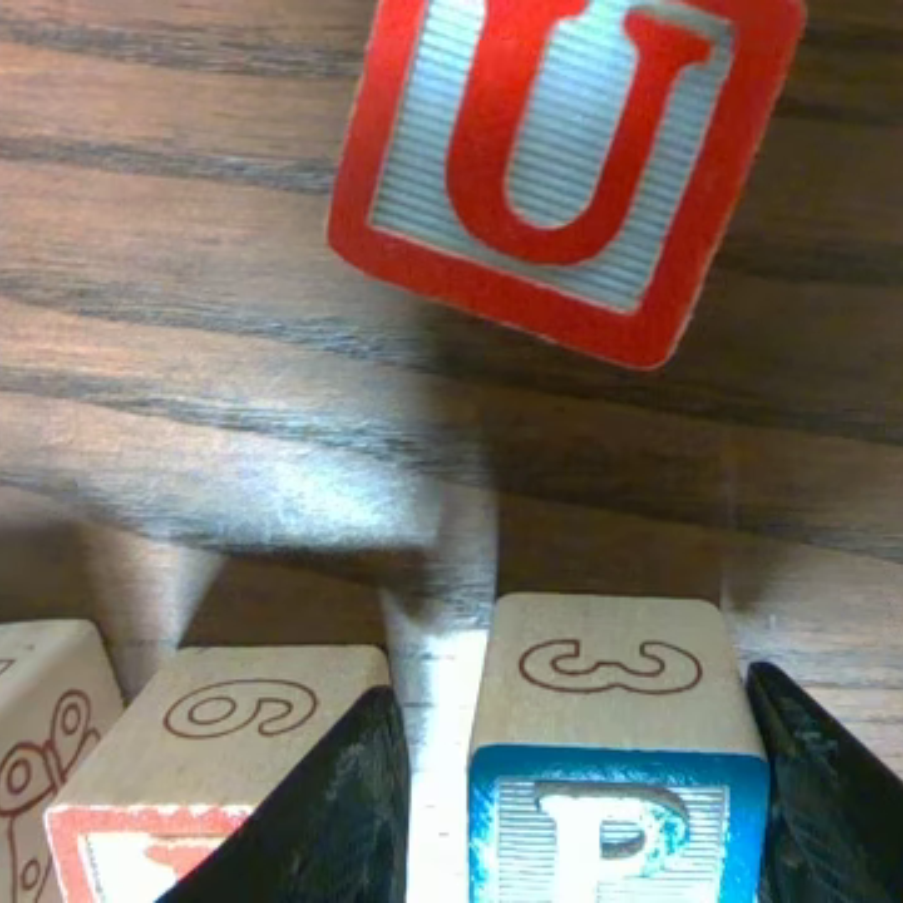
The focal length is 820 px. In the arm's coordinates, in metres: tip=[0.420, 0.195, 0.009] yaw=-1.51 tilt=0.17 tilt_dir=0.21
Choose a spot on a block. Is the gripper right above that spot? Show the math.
Block: pixel (618, 753)
Spot straight below the gripper: (549, 746)
Error right in the picture ≈ 0.008 m
Error up in the picture ≈ 0.010 m
Picture right, in the arm's axes = (cos(yaw), sin(yaw)) = (cos(-1.51), sin(-1.51)) = (0.061, -0.998)
Picture up, in the arm's axes = (-sin(yaw), cos(yaw)) = (0.998, 0.061)
Move = error right · picture right + error up · picture up = 0.008 · (0.061, -0.998) + 0.010 · (0.998, 0.061) = (0.010, -0.007) m
Goal = tip + move = (0.420, 0.195) + (0.010, -0.007) = (0.430, 0.188) m
Distance to move = √(0.010² + (-0.007)²) = 0.012 m
Lined up (within 0.02 m)? 0.012 < 0.02, so yes
